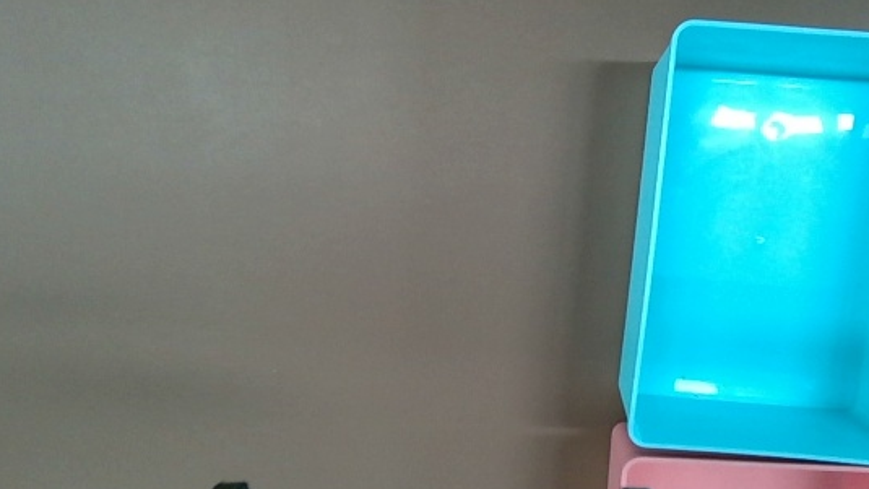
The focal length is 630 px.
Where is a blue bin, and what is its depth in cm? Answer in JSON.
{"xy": [814, 187], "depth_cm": 56.2}
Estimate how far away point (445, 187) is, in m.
0.571
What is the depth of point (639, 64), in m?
0.551
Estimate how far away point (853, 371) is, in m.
0.583
